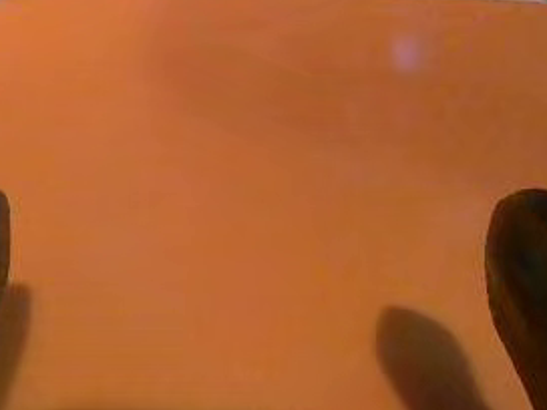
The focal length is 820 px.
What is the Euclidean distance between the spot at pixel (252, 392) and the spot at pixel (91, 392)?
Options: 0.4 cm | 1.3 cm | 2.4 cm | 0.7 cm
2.4 cm
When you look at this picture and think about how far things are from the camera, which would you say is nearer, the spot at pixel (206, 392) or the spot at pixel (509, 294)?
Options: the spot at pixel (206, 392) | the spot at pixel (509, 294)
the spot at pixel (509, 294)
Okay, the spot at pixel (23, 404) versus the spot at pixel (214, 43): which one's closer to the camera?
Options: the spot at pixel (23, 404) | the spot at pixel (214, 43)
the spot at pixel (23, 404)
